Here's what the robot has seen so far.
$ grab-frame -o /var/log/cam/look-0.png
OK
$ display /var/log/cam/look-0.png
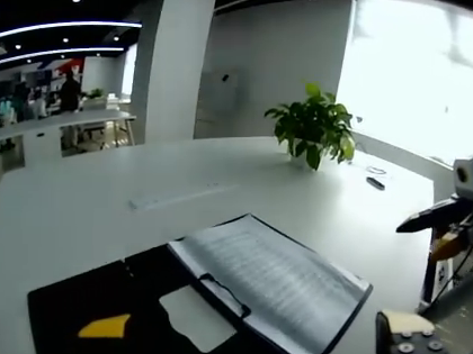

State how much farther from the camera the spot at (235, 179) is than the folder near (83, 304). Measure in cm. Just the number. 51.4
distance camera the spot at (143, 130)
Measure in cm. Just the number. 272.6
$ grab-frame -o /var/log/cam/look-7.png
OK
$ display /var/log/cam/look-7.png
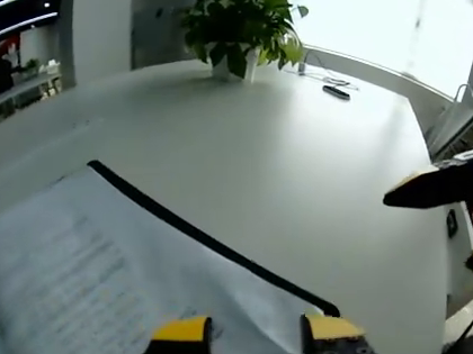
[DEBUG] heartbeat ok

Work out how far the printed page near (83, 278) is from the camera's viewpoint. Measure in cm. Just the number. 12.9
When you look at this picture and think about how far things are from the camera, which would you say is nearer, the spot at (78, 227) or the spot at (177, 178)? spot at (78, 227)
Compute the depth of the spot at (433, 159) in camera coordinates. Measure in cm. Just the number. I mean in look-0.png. 173.6
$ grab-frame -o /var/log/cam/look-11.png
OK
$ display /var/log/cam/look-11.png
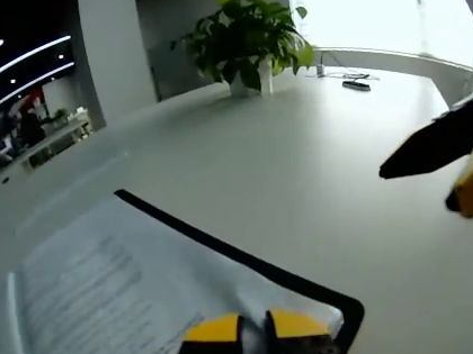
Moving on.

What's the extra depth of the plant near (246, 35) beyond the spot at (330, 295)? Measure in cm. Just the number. 41.1
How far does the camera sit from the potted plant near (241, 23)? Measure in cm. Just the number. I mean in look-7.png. 55.2
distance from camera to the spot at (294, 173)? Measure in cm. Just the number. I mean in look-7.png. 26.7
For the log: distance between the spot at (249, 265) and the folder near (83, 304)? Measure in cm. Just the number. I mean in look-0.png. 26.4
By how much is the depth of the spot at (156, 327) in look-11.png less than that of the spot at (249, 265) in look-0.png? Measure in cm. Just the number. 24.3
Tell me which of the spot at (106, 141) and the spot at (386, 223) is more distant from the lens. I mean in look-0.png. spot at (106, 141)
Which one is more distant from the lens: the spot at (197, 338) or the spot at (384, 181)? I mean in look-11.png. spot at (384, 181)
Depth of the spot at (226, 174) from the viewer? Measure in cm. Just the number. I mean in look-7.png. 25.6
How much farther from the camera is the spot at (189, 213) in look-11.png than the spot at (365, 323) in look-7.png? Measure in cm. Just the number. 10.4
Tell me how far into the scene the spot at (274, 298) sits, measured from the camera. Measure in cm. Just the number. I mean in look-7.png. 13.0
